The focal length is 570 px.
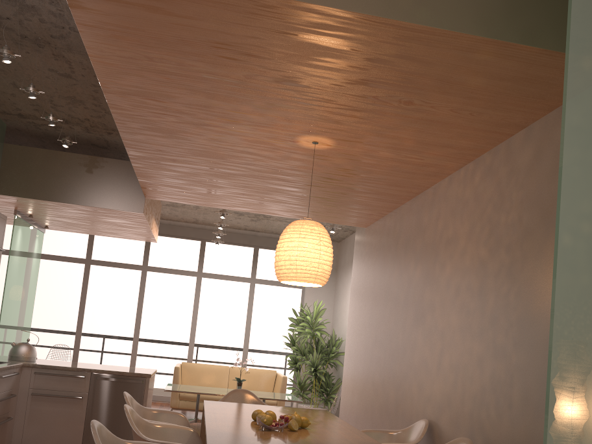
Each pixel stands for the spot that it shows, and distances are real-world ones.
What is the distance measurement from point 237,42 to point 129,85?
955 mm

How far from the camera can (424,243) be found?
496cm

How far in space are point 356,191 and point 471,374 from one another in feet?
7.16

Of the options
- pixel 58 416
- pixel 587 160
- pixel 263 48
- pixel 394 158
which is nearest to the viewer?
pixel 587 160

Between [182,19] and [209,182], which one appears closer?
[182,19]

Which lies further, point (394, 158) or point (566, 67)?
point (394, 158)

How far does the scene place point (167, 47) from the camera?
307cm

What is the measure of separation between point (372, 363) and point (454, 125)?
3041 mm

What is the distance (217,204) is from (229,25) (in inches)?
148

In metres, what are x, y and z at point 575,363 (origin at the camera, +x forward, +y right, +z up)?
(1.34, 0.67, -0.34)

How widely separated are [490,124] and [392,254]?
237 centimetres

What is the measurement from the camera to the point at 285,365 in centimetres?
1077

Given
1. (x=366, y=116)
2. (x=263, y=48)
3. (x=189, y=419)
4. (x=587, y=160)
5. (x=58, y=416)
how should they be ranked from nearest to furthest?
(x=587, y=160) → (x=263, y=48) → (x=366, y=116) → (x=58, y=416) → (x=189, y=419)

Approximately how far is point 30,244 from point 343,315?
5.31 metres

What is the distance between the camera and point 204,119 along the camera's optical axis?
13.1 ft

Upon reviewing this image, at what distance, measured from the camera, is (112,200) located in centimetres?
648

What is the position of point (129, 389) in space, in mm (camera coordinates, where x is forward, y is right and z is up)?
(5442, -1628, -1632)

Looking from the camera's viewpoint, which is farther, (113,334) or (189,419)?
(113,334)

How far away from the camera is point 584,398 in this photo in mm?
1331

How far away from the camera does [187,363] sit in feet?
30.6

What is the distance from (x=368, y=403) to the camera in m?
5.82

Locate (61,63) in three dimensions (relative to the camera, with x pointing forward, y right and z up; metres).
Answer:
(4.80, -1.89, 1.27)

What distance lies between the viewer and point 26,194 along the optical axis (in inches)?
249
